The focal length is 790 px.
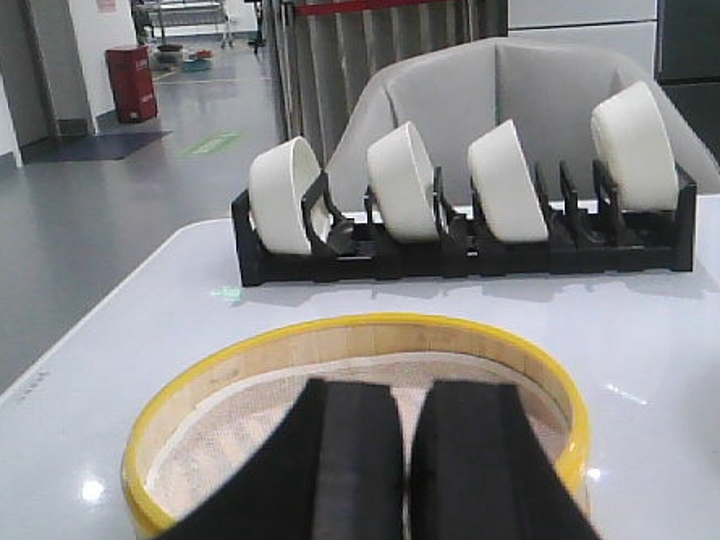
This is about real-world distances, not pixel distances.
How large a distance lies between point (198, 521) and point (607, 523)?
356mm

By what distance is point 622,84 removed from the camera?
0.976 metres

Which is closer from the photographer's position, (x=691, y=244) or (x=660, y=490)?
(x=660, y=490)

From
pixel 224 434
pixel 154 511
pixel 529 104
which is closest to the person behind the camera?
pixel 154 511

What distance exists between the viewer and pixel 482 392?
0.110 m

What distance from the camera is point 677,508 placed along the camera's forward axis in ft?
1.300

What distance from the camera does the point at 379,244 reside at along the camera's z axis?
2.401 feet

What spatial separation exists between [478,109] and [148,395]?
25.10 inches

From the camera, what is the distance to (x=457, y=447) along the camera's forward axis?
9.7 centimetres

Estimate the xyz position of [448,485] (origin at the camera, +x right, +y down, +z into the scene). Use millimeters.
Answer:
(10, 24, 89)

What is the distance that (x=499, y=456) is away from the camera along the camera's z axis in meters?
0.094

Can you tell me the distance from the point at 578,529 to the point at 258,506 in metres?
0.033

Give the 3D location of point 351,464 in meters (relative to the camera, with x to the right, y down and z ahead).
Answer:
(-0.001, 0.023, 0.094)

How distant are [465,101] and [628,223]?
1.298 feet

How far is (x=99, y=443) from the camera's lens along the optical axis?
51.5 cm

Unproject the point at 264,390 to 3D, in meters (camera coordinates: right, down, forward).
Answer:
(-0.057, 0.072, 0.481)

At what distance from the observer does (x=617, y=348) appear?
56.0cm

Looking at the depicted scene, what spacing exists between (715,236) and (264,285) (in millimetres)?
433

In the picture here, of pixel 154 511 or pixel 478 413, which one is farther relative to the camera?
pixel 154 511

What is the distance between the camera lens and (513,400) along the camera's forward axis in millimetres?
109

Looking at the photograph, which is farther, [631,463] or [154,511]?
[631,463]

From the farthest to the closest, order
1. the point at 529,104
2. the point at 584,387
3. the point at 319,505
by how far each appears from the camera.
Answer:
the point at 529,104 > the point at 584,387 > the point at 319,505

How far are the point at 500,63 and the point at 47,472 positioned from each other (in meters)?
0.776
